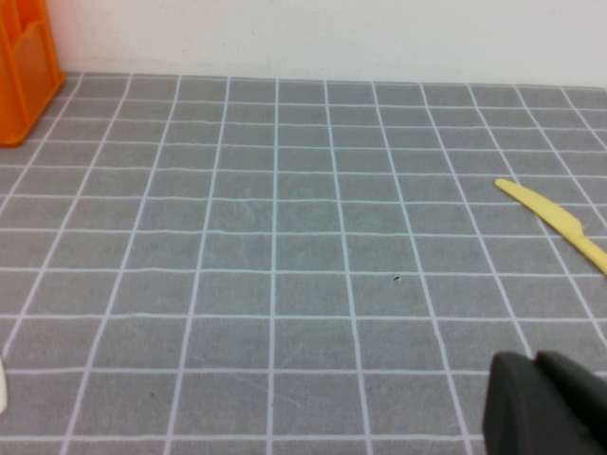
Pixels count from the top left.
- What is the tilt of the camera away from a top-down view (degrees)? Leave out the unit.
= 51
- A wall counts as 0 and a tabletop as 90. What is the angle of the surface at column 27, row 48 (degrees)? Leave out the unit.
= 1
